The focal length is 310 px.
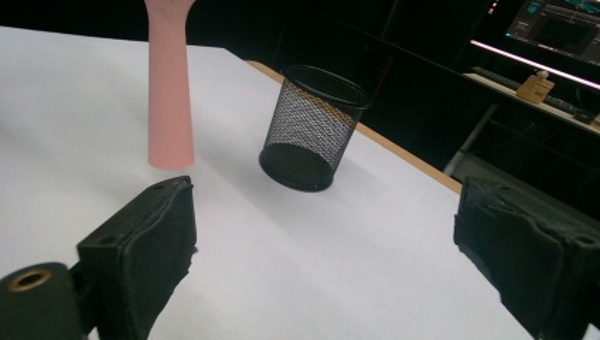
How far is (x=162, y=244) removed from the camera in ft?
0.231

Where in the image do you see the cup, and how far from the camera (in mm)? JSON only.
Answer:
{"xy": [312, 128], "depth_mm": 270}

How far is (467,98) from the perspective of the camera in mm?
1542

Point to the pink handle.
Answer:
[170, 91]

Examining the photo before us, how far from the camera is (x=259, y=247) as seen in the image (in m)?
0.227

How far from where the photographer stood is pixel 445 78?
104.7 cm

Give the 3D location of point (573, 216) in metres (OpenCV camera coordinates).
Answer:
(1.210, 0.204, 1.347)

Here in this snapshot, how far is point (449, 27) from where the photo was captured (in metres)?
1.443

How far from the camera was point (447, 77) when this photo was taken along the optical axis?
1038 mm

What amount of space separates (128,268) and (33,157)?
236 millimetres

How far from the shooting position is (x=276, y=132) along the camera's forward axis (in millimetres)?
294

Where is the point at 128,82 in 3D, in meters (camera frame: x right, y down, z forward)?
(-0.209, -0.106, 0.374)

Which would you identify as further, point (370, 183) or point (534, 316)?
point (370, 183)

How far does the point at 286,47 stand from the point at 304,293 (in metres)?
1.520

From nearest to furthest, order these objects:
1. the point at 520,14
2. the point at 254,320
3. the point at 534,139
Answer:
the point at 254,320 < the point at 520,14 < the point at 534,139

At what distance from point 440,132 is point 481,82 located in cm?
64.5

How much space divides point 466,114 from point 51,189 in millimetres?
1719

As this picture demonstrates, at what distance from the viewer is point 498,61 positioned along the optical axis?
139.5 cm

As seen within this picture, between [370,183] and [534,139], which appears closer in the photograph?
[370,183]
